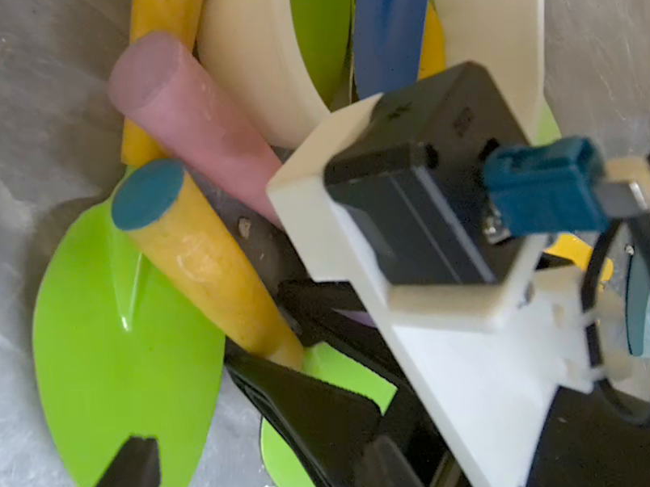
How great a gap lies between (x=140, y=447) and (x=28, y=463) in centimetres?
10.2

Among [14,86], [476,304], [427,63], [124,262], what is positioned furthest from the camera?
[427,63]

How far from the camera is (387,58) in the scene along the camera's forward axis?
0.246m

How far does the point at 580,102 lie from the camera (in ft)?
1.513

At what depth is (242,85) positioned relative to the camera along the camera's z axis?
17.7 cm

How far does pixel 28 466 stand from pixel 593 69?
1.606 ft

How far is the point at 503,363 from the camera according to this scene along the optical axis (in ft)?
0.459

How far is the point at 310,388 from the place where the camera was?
17.8 cm

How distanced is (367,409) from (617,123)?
0.458 metres

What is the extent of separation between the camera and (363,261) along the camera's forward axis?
0.119 metres

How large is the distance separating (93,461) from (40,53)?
0.126m

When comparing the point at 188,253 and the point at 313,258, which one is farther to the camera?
the point at 188,253

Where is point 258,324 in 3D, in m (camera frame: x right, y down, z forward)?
(-0.025, 0.026, 0.198)

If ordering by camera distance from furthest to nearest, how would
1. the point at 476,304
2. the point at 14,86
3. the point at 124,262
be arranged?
1. the point at 124,262
2. the point at 14,86
3. the point at 476,304

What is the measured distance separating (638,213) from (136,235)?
0.121 metres

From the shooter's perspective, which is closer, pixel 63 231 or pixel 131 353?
pixel 63 231

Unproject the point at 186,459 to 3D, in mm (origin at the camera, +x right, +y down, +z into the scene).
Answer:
(-52, 73, 205)

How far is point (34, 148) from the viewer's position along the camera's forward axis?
158 mm

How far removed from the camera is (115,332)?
18.2cm

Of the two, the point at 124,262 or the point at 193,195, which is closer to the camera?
the point at 193,195

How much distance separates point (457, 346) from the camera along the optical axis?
0.131 m

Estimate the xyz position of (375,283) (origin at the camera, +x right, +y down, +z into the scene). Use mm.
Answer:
(10, 7, 121)
